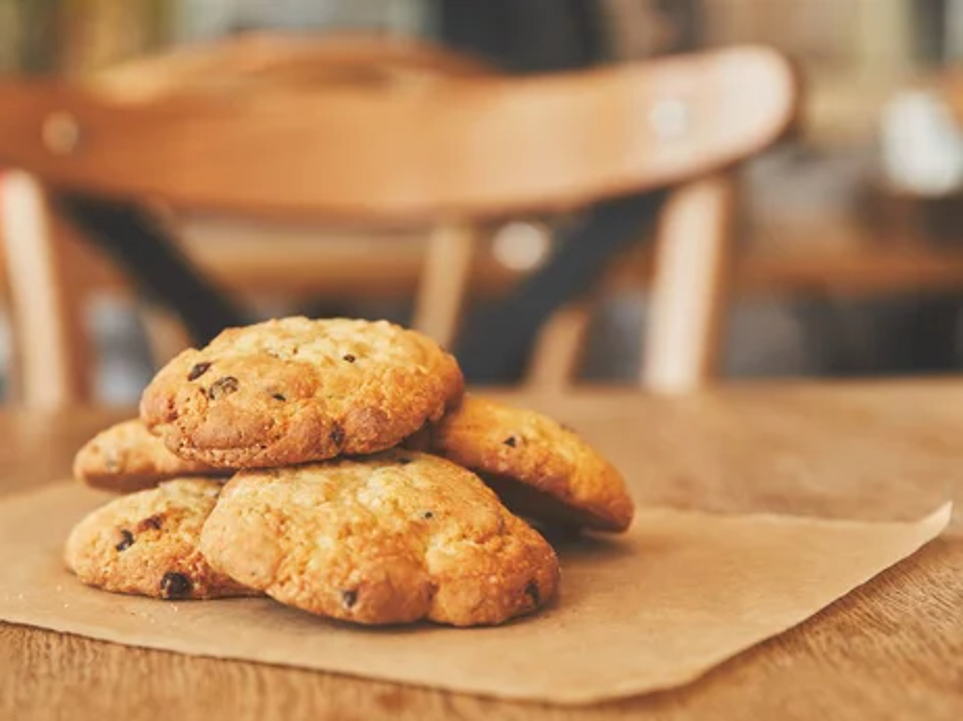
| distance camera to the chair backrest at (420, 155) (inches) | 36.9 |
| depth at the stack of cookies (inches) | 19.4 |
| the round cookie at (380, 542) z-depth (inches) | 18.9 |
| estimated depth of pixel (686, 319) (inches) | 33.5 |
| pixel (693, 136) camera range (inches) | 34.3 |
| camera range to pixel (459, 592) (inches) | 18.8 |
